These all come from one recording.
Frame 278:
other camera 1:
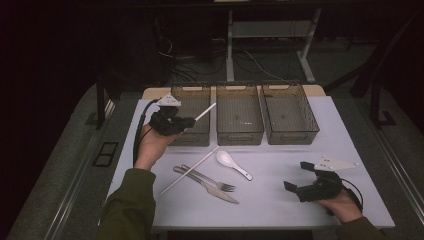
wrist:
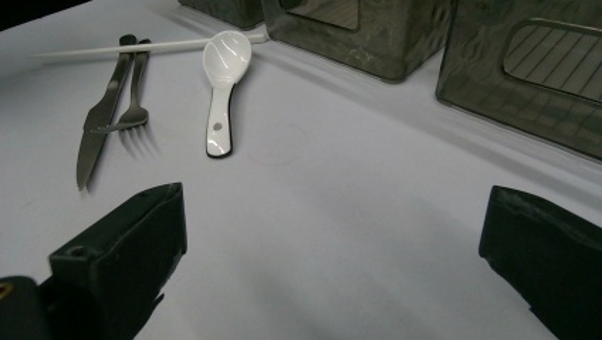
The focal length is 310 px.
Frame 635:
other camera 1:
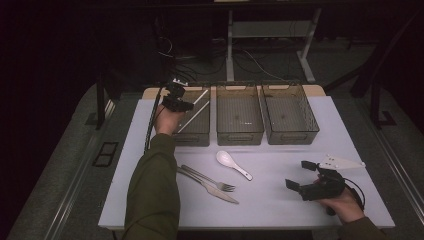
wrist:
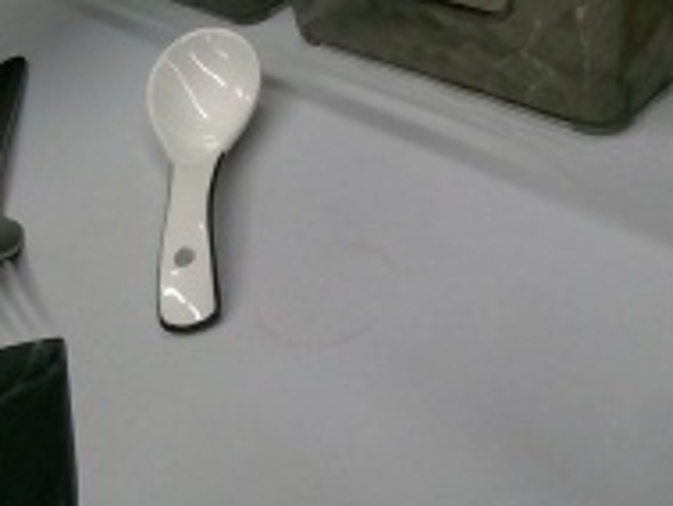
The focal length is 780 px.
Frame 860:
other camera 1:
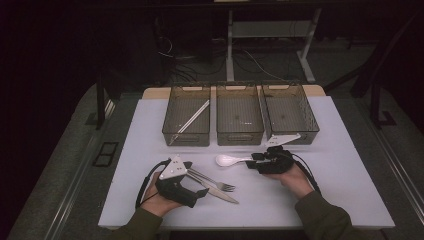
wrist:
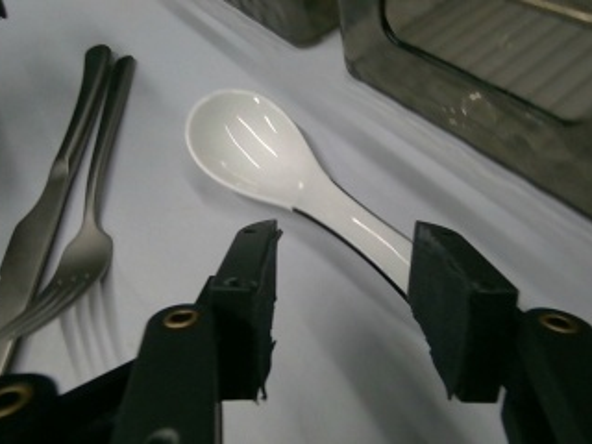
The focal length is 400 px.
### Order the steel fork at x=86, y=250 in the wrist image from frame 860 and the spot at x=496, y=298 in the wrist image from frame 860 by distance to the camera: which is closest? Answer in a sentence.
Out of the steel fork at x=86, y=250 in the wrist image from frame 860 and the spot at x=496, y=298 in the wrist image from frame 860, closest to the camera is the spot at x=496, y=298 in the wrist image from frame 860.

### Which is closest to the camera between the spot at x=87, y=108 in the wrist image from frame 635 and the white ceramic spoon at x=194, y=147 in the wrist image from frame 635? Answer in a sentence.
Comparing the spot at x=87, y=108 in the wrist image from frame 635 with the white ceramic spoon at x=194, y=147 in the wrist image from frame 635, the nearer to the camera is the white ceramic spoon at x=194, y=147 in the wrist image from frame 635.

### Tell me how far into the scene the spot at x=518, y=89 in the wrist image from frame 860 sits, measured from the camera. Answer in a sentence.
The camera sees the spot at x=518, y=89 in the wrist image from frame 860 at a depth of 16.6cm.

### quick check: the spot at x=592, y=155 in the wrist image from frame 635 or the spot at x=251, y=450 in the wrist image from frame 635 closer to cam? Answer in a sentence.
Comparing the spot at x=592, y=155 in the wrist image from frame 635 with the spot at x=251, y=450 in the wrist image from frame 635, the nearer to the camera is the spot at x=251, y=450 in the wrist image from frame 635.

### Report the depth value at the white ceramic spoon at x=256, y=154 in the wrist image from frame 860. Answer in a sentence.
Looking through the camera, the white ceramic spoon at x=256, y=154 in the wrist image from frame 860 is about 17.6cm away.

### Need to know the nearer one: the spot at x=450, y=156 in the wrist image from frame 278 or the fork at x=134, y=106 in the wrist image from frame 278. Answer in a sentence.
Of the fork at x=134, y=106 in the wrist image from frame 278 and the spot at x=450, y=156 in the wrist image from frame 278, the one nearer the lens is the spot at x=450, y=156 in the wrist image from frame 278.

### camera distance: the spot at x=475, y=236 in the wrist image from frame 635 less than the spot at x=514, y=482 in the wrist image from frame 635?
no

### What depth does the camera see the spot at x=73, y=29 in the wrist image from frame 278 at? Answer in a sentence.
From where the picture was taken, the spot at x=73, y=29 in the wrist image from frame 278 is about 39.4cm away.

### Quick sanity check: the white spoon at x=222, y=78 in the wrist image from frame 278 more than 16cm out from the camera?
yes

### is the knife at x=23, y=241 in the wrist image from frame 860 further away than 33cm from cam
no

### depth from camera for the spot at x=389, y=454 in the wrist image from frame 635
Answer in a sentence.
The distance from the camera to the spot at x=389, y=454 in the wrist image from frame 635 is 16.6cm.

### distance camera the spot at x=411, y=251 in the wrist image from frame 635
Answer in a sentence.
The camera sees the spot at x=411, y=251 in the wrist image from frame 635 at a depth of 21.4cm.

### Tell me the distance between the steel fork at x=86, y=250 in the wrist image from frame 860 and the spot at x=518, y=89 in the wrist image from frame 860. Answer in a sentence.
The distance from the steel fork at x=86, y=250 in the wrist image from frame 860 to the spot at x=518, y=89 in the wrist image from frame 860 is 19.4cm.

